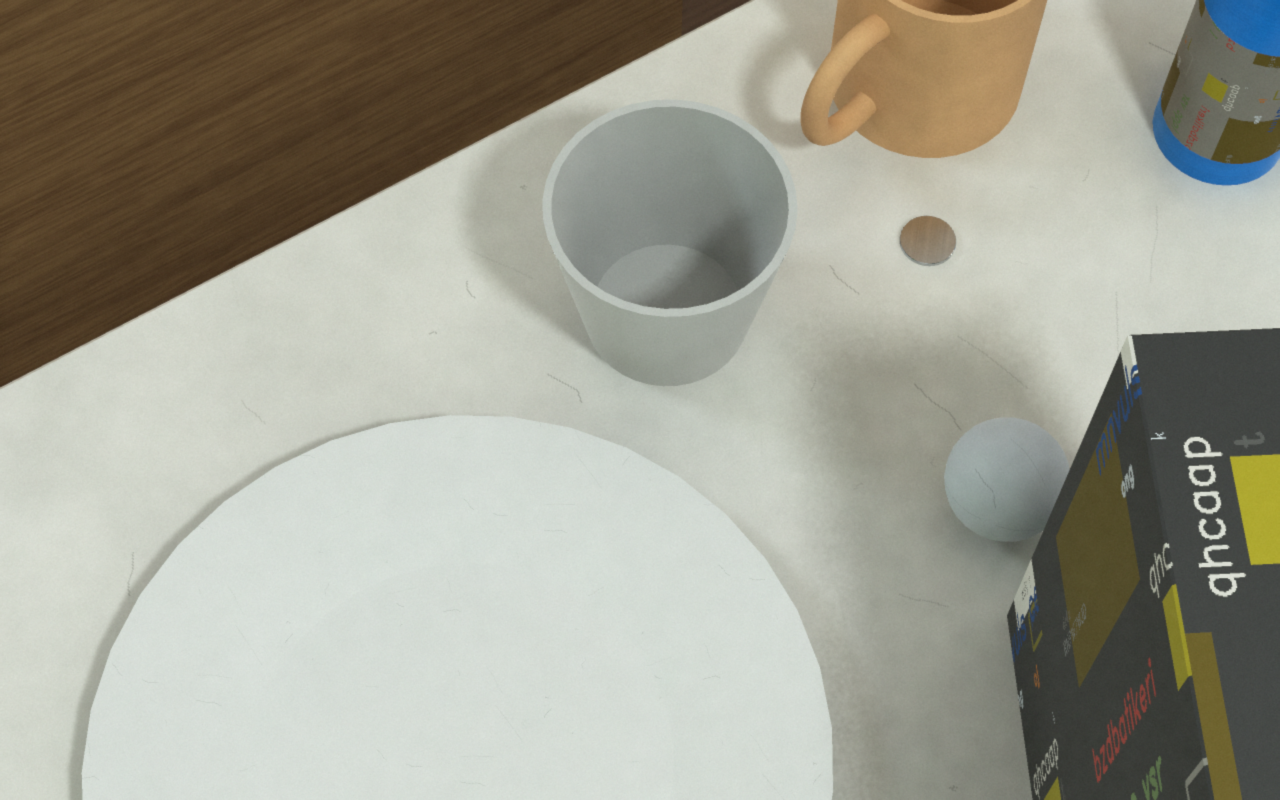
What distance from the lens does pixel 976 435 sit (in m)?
0.73

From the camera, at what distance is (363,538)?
2.440 feet

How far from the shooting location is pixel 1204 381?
55.3 centimetres

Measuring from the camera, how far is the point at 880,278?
80.2cm

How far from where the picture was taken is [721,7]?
75.12 inches

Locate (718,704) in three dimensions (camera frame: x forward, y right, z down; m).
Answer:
(0.716, 0.026, 0.101)

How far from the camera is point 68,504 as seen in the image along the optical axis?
0.76m

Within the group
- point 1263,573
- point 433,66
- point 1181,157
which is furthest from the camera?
point 433,66

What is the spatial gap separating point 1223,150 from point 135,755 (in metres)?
0.45

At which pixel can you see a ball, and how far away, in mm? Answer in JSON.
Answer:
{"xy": [1005, 478], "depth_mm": 720}

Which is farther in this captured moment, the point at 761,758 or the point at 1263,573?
the point at 761,758

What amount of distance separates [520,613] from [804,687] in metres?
0.10

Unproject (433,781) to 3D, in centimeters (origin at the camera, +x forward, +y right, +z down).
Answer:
(71.0, -6.8, 12.6)

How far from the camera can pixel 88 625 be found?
738 mm

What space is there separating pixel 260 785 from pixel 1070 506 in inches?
10.99

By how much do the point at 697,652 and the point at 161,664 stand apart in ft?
0.59

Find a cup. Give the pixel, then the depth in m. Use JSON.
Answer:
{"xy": [669, 234], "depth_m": 0.799}

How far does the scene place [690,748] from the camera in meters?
0.71
